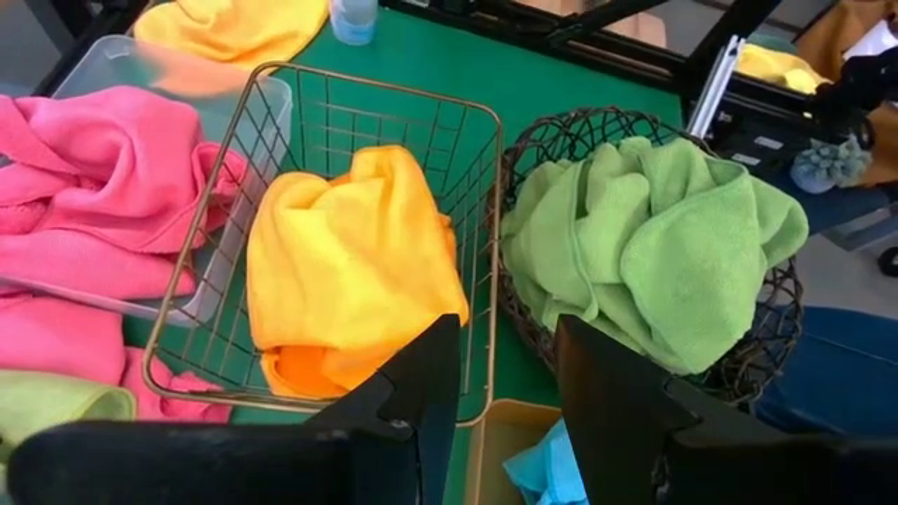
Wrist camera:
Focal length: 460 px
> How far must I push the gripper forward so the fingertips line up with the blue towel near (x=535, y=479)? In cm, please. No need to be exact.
18 cm.
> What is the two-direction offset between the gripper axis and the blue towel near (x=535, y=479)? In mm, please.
Right by 54 mm, then down by 230 mm.
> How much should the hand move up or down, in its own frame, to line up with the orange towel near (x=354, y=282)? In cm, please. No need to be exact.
Down by 8 cm.
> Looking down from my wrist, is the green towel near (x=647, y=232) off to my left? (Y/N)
N.
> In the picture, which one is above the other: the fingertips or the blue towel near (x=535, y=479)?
The fingertips.
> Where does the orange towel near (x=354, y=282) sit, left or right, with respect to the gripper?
Left.
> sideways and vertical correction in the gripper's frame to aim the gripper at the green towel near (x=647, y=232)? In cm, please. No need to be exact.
Right by 14 cm, then down by 5 cm.
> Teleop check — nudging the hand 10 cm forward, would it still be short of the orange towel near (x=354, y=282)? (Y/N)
Y.
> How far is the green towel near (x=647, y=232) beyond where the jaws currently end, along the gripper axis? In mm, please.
237 mm.
